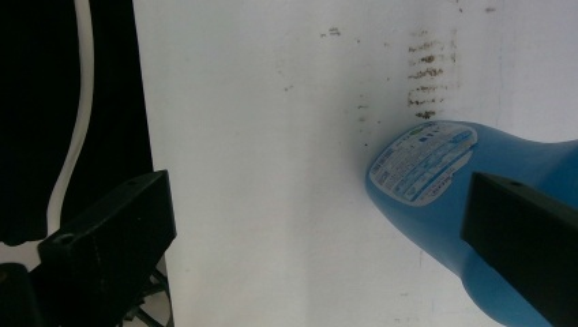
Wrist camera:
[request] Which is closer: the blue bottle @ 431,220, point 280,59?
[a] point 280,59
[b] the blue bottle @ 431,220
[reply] b
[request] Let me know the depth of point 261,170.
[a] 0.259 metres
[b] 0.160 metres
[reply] a
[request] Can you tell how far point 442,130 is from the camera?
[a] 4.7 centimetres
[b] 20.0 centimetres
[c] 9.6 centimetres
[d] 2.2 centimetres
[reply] b
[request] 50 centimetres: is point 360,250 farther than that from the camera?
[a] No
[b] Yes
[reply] a
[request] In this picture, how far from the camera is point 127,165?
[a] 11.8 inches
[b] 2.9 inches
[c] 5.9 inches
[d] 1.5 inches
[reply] a
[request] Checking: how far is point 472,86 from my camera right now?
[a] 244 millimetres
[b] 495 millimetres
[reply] a
